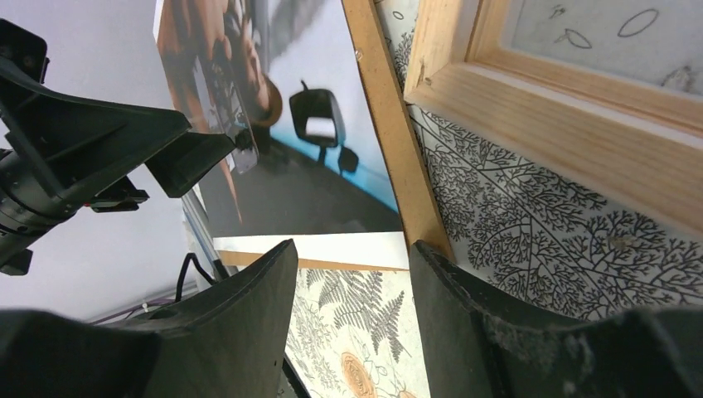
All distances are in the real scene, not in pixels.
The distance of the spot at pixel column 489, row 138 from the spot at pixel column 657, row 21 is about 41 mm.
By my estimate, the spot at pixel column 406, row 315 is 178 mm from the camera.
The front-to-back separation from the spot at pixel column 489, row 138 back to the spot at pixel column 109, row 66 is 398 mm.
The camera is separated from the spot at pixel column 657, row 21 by 76 mm.
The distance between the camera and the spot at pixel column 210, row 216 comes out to 468 mm.
